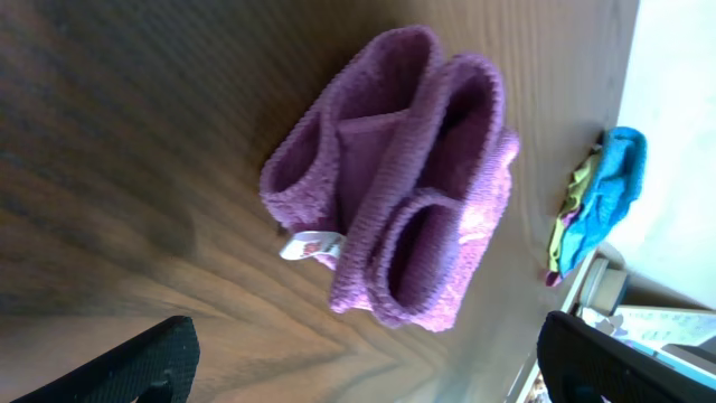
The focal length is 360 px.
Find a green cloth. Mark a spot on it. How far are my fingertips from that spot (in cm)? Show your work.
Where the fingertips would meet: pixel (357, 330), depth ~ 9.5 cm
Green cloth: pixel (577, 188), depth ~ 52.4 cm
Ahead = object depth - fingertip depth = 52.4 - 9.5 = 42.9 cm
Right of the fingertips ~ 31.5 cm
Down from the fingertips ~ -5.3 cm
Total distance = sqrt(ahead**2 + right**2 + down**2) = sqrt(42.9**2 + 31.5**2 + (-5.3)**2) = 53.5 cm
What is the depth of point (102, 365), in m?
0.069
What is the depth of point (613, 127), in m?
0.645
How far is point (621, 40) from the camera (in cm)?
45.6
